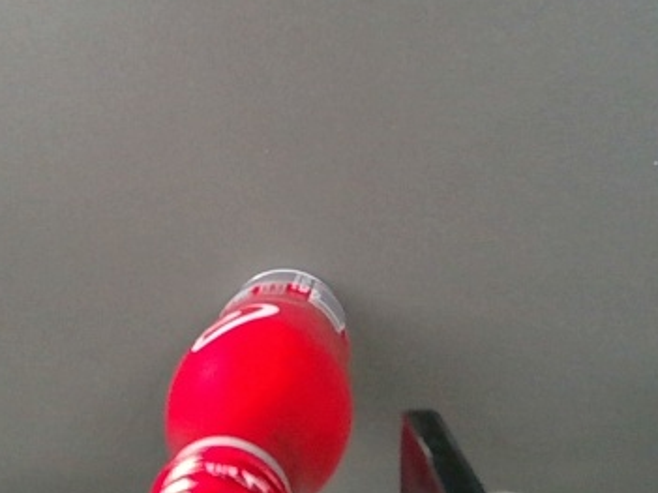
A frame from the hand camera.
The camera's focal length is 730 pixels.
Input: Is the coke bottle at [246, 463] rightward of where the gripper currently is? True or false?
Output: true
